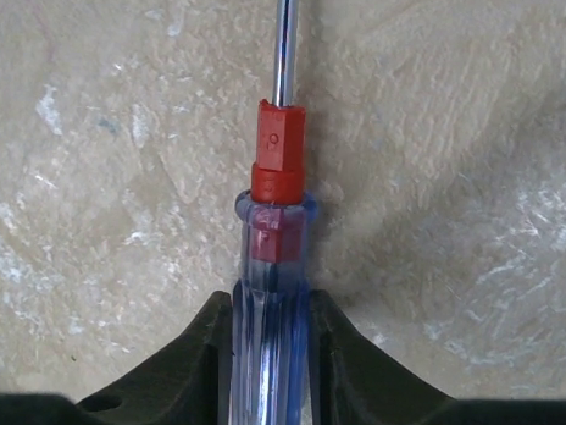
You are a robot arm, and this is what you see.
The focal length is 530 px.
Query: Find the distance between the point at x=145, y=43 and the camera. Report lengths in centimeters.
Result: The depth is 14cm.
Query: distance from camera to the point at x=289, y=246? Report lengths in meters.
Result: 0.13m from the camera.
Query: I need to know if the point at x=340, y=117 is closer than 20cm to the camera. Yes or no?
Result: yes
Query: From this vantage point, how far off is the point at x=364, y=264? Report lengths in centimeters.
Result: Roughly 14cm.
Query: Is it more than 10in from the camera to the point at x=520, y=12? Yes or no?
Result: no
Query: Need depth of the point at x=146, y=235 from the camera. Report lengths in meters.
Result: Depth: 0.15m.
